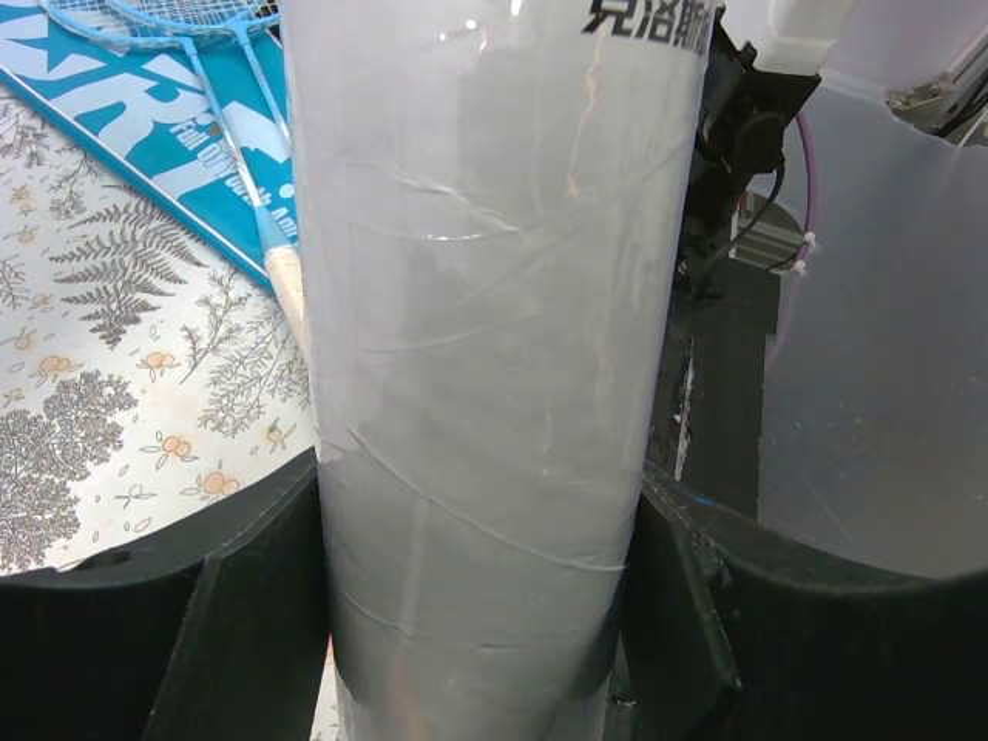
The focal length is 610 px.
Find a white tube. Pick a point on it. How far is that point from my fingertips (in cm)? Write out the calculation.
Where the fingertips would meet: at (476, 449), depth ≈ 14.9 cm
White tube: at (491, 150), depth ≈ 7.0 cm
Ahead = object depth - fingertip depth = 7.0 - 14.9 = -7.9 cm
Right of the fingertips ≈ 0.3 cm
Down from the fingertips ≈ -4.4 cm
Straight-line distance = √(ahead² + right² + down²) = √((-7.9)² + 0.3² + (-4.4)²) = 9.0 cm
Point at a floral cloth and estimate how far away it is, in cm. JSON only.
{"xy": [156, 394], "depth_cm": 36.7}
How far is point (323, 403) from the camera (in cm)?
9.5
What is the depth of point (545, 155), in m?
0.071
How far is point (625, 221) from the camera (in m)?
0.078
